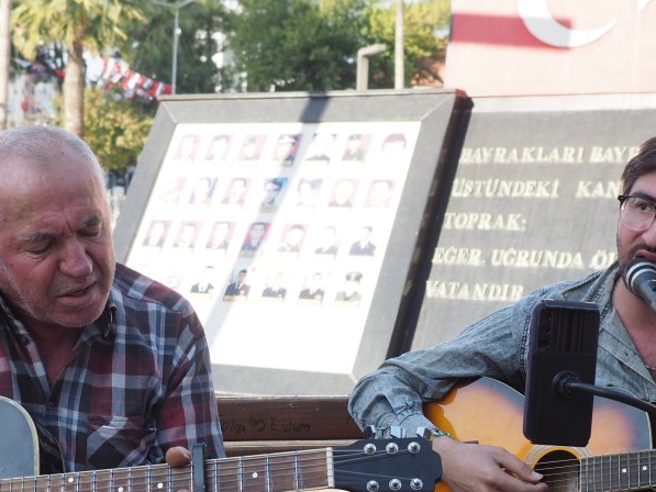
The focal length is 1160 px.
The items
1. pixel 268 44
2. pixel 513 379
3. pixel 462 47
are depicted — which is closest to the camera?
pixel 513 379

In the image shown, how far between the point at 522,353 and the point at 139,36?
52.9 metres

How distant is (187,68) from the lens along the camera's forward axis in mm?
54660

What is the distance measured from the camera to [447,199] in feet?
19.9

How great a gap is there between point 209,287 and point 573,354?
4159 millimetres

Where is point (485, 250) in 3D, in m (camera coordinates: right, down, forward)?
(0.79, 0.03, 5.84)

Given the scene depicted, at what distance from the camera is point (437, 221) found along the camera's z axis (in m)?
6.05

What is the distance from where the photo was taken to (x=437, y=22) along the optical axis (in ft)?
167

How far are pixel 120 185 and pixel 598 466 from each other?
4760 centimetres

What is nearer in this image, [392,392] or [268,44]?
[392,392]

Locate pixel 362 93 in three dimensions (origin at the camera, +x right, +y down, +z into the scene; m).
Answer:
(0.19, -0.83, 6.36)

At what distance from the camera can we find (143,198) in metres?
6.58

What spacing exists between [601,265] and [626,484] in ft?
9.01

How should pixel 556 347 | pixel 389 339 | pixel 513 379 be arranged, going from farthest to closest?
pixel 389 339
pixel 513 379
pixel 556 347

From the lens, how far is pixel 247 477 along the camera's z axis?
2589mm

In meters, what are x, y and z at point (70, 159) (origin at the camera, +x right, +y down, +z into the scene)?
(-0.62, -0.21, 2.76)

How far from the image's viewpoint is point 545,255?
5.71 meters

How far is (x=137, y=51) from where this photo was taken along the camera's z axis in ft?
178

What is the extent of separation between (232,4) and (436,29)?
41.9 feet

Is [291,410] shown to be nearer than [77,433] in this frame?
No

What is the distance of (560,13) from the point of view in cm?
672

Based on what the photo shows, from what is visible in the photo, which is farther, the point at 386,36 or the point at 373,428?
the point at 386,36

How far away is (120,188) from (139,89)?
564 inches
